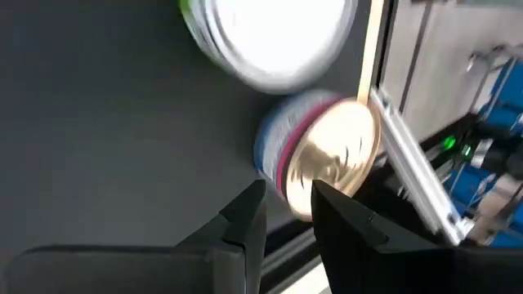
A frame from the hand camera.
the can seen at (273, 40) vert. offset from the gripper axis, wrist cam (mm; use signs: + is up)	61
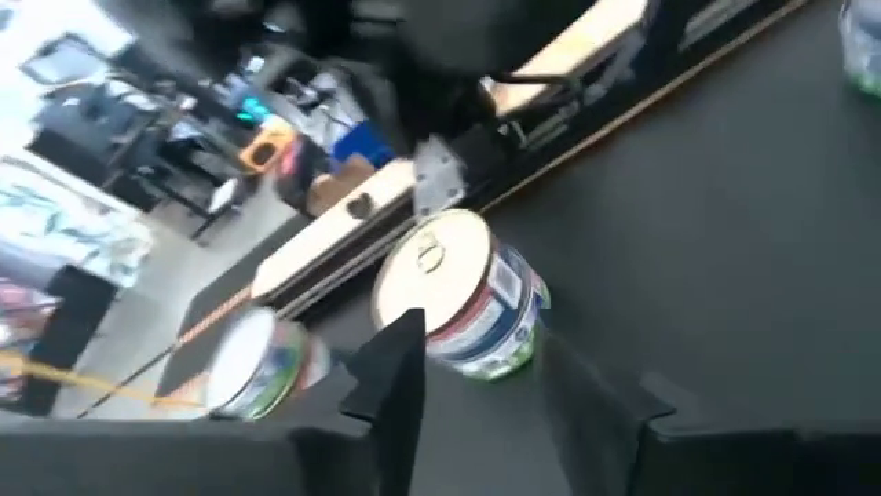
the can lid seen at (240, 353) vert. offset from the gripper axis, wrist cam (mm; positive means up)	-146
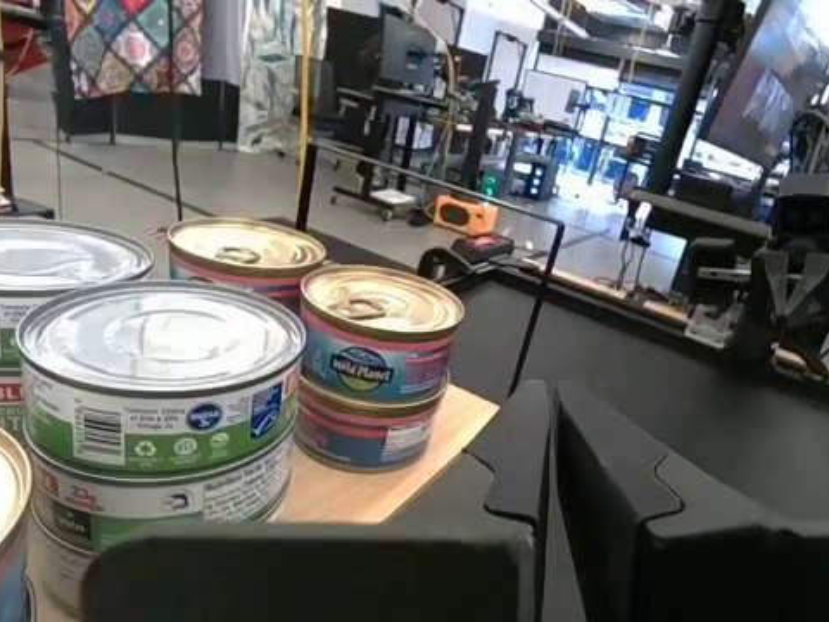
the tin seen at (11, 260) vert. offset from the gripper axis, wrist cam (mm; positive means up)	4
